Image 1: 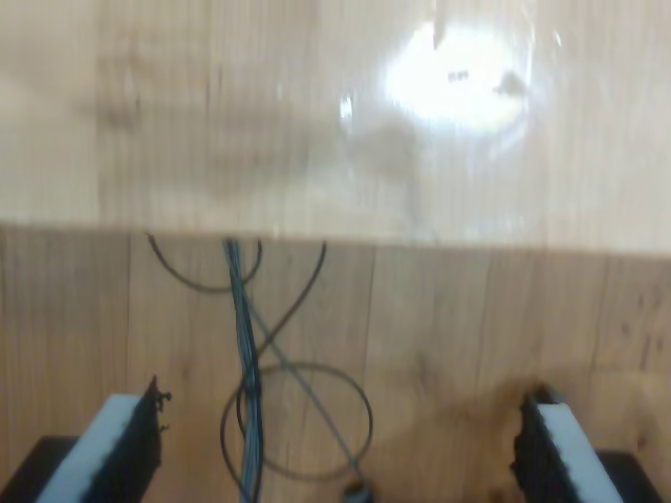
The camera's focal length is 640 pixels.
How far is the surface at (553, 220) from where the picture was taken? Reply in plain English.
Approximately 0.278 m.
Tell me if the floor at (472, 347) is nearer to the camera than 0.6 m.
Yes
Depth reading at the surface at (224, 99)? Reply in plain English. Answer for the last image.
Close to 0.251 m.
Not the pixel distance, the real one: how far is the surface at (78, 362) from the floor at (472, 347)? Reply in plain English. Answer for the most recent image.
approx 0.177 m
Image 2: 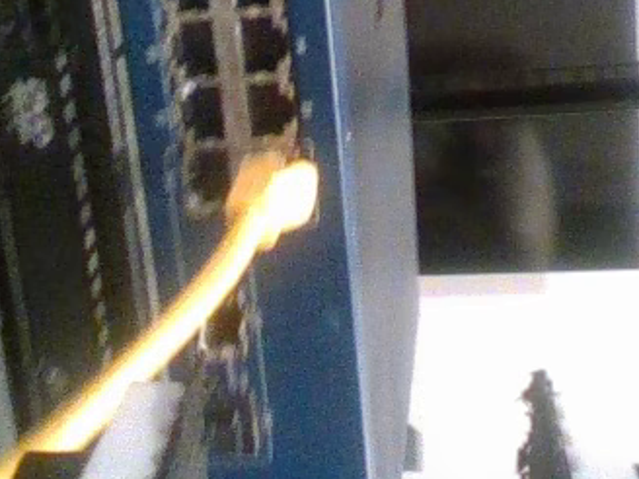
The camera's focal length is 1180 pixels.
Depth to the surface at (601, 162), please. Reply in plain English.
Somewhere near 2.335 m.
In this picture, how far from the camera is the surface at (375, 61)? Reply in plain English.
The surface at (375, 61) sits about 0.331 m away.
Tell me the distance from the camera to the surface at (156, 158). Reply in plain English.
Roughly 0.258 m from the viewpoint.
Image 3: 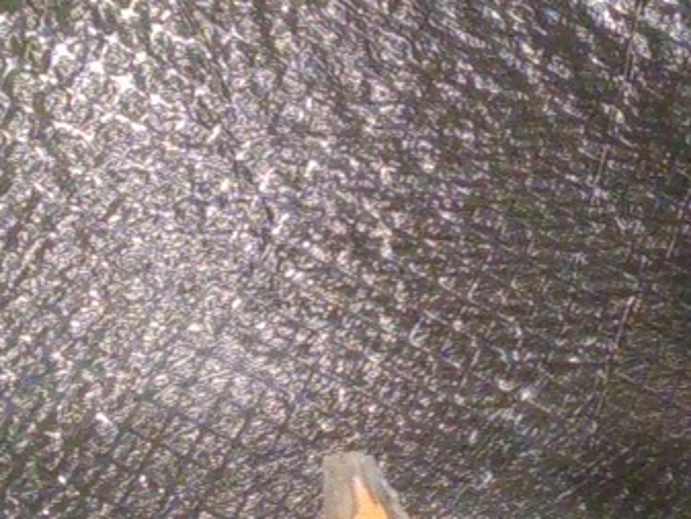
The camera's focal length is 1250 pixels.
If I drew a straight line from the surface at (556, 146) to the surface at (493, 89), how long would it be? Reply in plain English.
~0.025 m
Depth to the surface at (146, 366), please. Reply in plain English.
Close to 0.326 m.
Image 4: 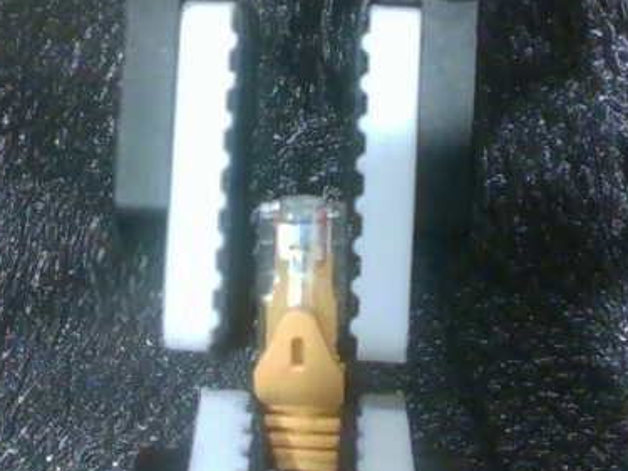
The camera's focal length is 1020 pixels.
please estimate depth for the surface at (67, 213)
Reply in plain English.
0.446 m or so.
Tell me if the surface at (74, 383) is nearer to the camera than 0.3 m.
No
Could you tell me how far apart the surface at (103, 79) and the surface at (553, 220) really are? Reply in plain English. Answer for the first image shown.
Roughly 0.193 m.
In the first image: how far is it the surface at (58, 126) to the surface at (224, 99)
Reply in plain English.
Close to 0.065 m.
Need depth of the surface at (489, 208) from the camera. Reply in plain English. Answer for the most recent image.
Close to 0.405 m.
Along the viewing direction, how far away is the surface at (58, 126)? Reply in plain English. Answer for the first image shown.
It's 0.249 m away.
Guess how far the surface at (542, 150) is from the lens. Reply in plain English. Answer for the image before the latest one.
Depth: 0.356 m.
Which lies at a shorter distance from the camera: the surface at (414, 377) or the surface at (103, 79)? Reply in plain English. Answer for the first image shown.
It's the surface at (103, 79).
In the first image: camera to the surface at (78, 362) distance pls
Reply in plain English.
Its depth is about 0.286 m.
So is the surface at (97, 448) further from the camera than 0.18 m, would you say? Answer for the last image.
Yes
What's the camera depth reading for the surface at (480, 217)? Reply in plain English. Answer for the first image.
The depth is 0.274 m.
